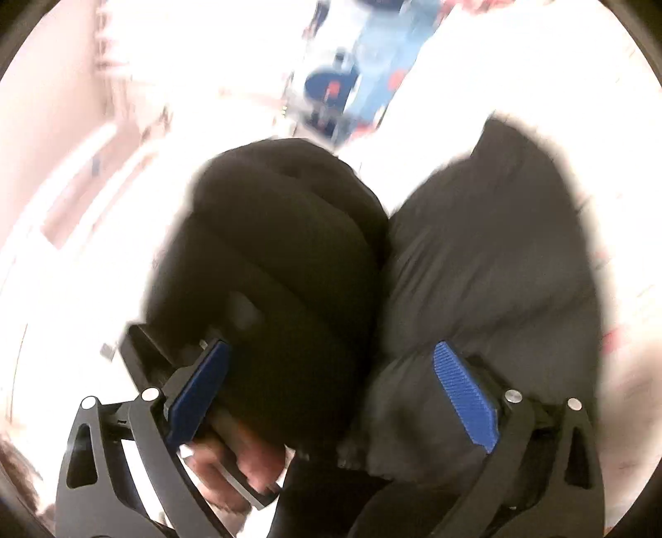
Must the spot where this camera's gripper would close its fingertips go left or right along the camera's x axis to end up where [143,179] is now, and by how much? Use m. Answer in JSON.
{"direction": "left", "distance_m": 1.243}

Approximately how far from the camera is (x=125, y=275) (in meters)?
1.117

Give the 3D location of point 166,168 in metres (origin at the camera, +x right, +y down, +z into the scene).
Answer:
(-1.095, -0.679, 1.364)

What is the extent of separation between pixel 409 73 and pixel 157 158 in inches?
64.45

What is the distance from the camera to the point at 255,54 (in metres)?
0.881

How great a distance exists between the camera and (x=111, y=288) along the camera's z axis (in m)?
1.067

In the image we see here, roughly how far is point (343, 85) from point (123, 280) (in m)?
1.512

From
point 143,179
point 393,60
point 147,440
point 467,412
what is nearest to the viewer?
point 147,440

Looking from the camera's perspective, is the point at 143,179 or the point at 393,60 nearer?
the point at 393,60

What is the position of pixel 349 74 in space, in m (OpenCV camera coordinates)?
(0.081, -0.796, 0.819)

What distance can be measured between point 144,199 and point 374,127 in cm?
141.6

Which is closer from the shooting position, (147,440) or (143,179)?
(147,440)

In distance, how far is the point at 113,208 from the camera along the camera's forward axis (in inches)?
46.44

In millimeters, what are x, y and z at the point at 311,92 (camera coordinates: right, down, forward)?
(-84, -805, 965)

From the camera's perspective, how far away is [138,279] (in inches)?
44.96

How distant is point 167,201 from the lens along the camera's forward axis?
1.311 m

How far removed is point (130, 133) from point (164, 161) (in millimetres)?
491

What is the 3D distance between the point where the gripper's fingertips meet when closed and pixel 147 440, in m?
0.100

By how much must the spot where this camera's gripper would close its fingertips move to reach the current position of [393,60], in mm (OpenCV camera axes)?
(238, -817, 565)

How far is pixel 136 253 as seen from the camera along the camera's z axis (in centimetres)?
117.3

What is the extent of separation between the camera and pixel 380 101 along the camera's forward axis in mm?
882

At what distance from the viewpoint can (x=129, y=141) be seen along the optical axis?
4.208 feet

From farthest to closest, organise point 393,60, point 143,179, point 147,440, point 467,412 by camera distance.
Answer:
point 143,179
point 393,60
point 467,412
point 147,440

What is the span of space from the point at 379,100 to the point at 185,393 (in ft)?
3.697

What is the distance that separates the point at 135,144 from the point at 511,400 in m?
2.182

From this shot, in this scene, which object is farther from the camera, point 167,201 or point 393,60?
point 167,201

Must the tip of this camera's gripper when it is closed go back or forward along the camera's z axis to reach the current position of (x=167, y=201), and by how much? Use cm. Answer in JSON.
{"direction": "forward", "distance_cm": 118.3}
